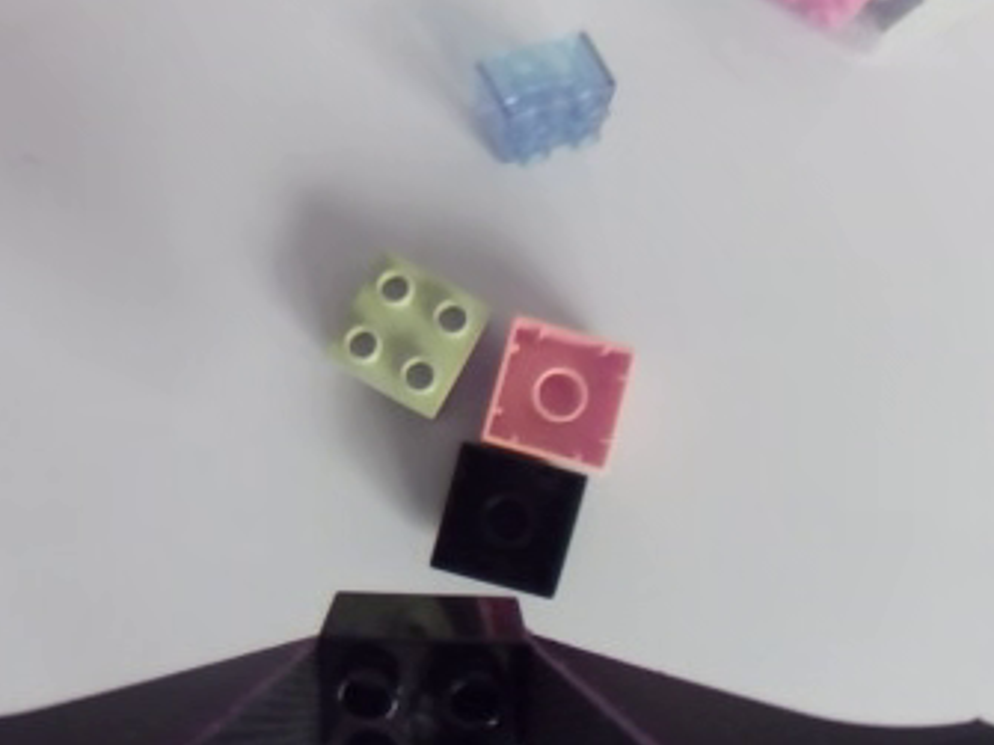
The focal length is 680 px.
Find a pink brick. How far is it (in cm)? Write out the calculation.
Location: (565, 369)
Edge pixels: (542, 455), (577, 332)
Span in the image = sqrt((577 - 542)**2 + (455 - 332)**2) = 128 px
True span ~ 3.2 cm
Distance = focal length * true span / span in the image = 680 * 3.2 / 128 = 17.0 cm
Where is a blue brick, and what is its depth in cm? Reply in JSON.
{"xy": [547, 87], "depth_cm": 14.9}
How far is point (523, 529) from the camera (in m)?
0.163
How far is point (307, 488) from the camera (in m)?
0.187
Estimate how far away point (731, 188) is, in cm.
17.5
